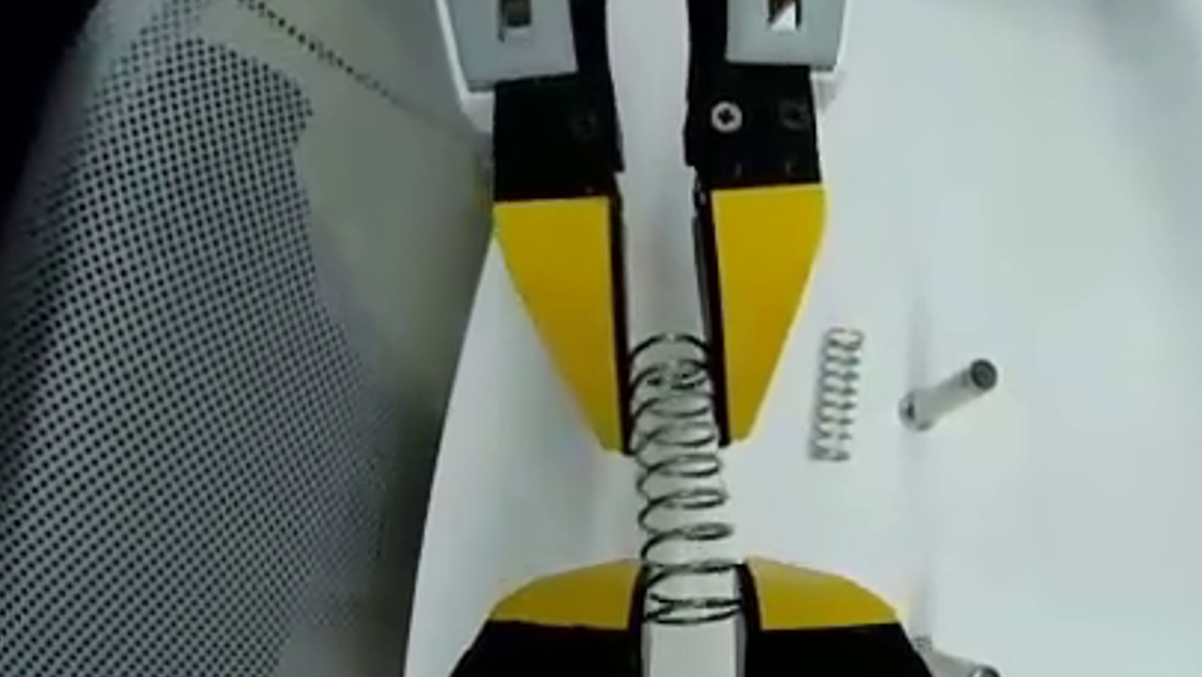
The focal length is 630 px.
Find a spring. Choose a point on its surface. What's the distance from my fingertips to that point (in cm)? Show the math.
Where the fingertips would meet: at (689, 580), depth: about 12.5 cm
Spring: at (841, 348), depth: about 25.0 cm
Forward = object depth - fingertip depth = 25.0 - 12.5 = 12.5 cm
Right of the fingertips: about 6.6 cm
Down from the fingertips: about -3.9 cm
Total distance = sqrt(forward^2 + right^2 + down^2) = sqrt(12.5^2 + 6.6^2 + (-3.9)^2) = 14.7 cm
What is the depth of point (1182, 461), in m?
0.232
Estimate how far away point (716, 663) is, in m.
0.202
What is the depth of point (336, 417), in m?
0.228
